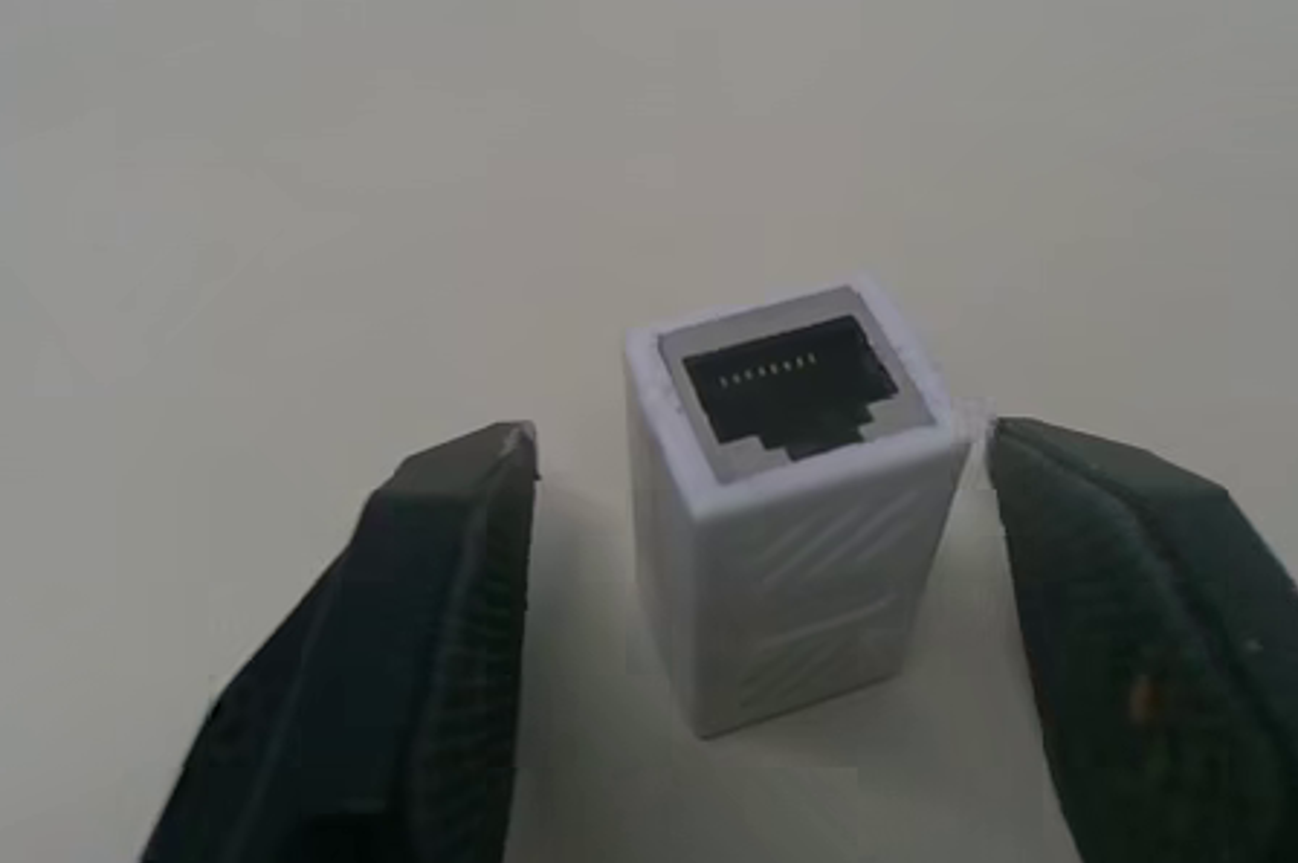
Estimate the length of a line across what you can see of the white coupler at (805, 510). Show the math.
Actual span ≈ 3.4 cm
Edge pixels: (761, 309), (846, 690)
Span in pixels = sqrt((846 - 761)^2 + (690 - 309)^2) = 390 px
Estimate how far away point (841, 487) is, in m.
0.080
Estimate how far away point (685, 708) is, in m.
0.096
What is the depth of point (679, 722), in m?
0.098
